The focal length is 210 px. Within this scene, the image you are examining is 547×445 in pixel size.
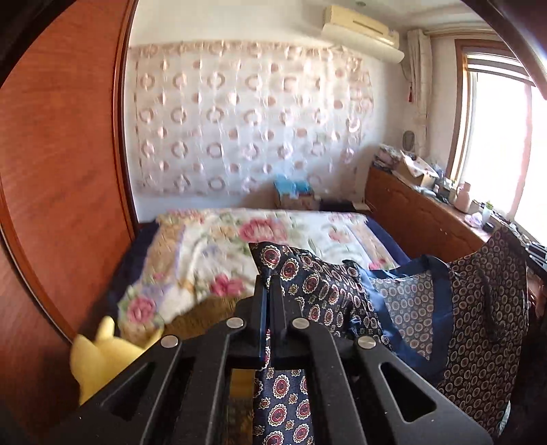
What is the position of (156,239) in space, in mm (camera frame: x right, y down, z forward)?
(-543, 42, 933)

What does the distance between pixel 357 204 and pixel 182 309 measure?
6.426 ft

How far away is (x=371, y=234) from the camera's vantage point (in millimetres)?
1204

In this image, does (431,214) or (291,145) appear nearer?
(431,214)

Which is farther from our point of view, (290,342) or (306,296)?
(306,296)

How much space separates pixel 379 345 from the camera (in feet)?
0.199

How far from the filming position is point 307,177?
1909 mm

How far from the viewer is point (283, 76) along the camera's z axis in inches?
55.92

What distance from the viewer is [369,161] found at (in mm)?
1886

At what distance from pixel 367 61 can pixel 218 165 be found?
176.0 cm

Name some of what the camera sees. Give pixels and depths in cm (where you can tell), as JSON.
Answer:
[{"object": "navy patterned garment", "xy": [403, 301]}, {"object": "wooden wardrobe", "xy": [61, 171]}, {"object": "floral cover", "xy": [218, 246], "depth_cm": 98.0}, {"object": "yellow soft toy", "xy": [98, 356]}]

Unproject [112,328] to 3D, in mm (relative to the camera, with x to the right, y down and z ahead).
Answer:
(-462, 289, 453)

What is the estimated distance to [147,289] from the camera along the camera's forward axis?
2.110ft

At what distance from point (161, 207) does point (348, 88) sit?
2.074 metres

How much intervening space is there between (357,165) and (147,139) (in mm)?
1975

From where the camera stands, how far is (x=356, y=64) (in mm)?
1369

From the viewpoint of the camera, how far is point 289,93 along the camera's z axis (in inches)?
59.36

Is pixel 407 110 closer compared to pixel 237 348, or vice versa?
pixel 237 348
